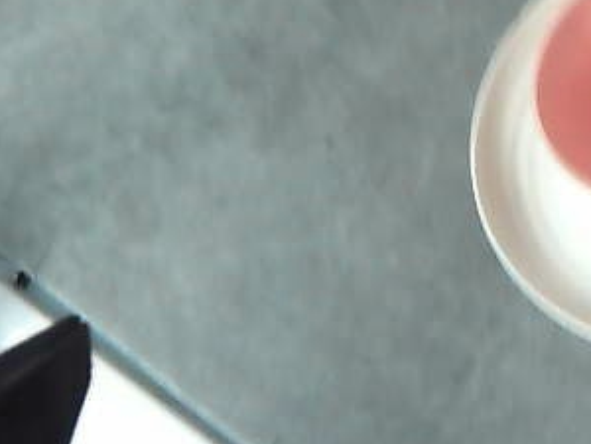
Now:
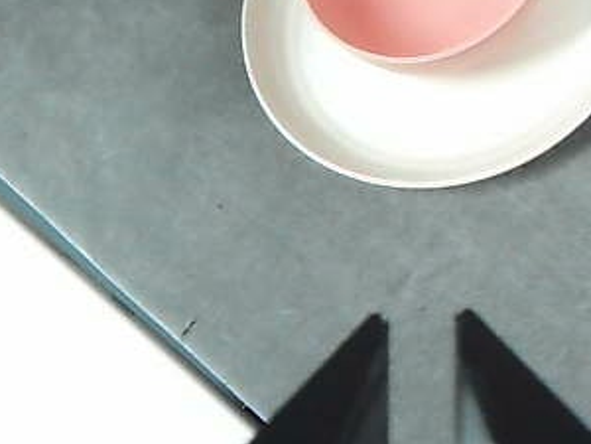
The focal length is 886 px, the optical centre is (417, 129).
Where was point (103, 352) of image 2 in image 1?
out of view
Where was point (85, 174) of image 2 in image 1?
[168, 314]
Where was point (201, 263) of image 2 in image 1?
[276, 382]
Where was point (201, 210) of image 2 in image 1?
[272, 329]
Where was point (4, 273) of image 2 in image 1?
[106, 421]
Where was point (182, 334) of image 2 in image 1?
out of view
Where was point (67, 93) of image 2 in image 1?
[147, 241]
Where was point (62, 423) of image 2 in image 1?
out of view
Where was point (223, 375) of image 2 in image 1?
out of view
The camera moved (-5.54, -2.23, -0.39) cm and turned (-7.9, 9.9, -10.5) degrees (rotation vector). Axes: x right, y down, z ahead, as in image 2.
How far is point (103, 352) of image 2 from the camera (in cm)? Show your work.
Same point in image 1: out of view, so can't triangulate
Estimated depth ≈ 43.3 cm
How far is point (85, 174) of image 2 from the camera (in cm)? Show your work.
Same point in image 1: (168, 314)
Lens distortion: small
Without the rotation = (168, 314) rotated by (7.9, -9.9, 10.5) degrees = (-22, 133)
Parallax in x = -22 - 85 = -107 px
Pixels from centre = -22 - 417 = -439 px
Depth = (focal length * move right - pixels from centre * move ahead) / parallax = (886 * (-5.54) - (-439) * (-0.39)) / (-107) = (-4908.44 - 171.21) / (-107) = -5079.65 / (-107) = 47.5 cm
